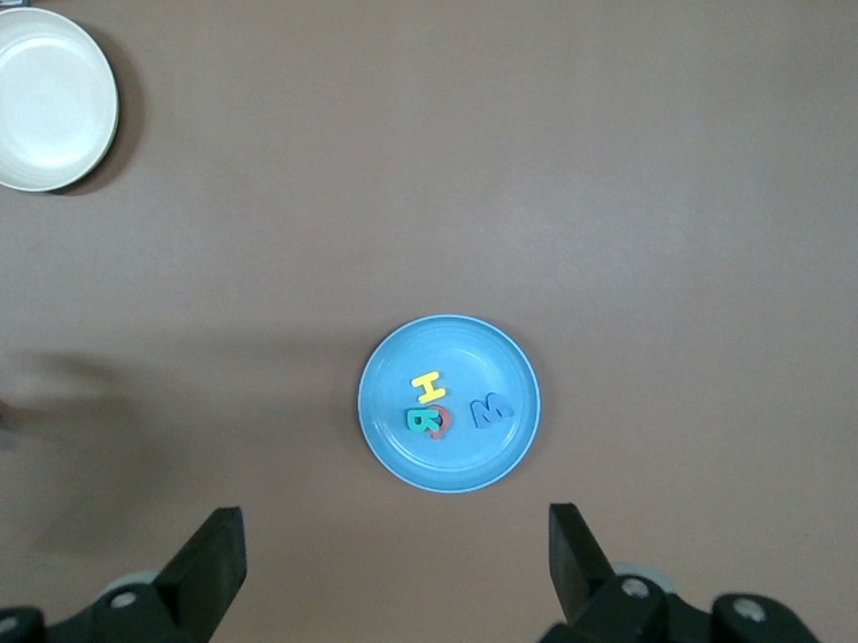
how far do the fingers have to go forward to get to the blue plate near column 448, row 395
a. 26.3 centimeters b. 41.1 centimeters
b.
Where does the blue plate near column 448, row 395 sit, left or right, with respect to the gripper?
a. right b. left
a.
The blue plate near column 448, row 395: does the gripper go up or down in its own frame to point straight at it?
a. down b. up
a.
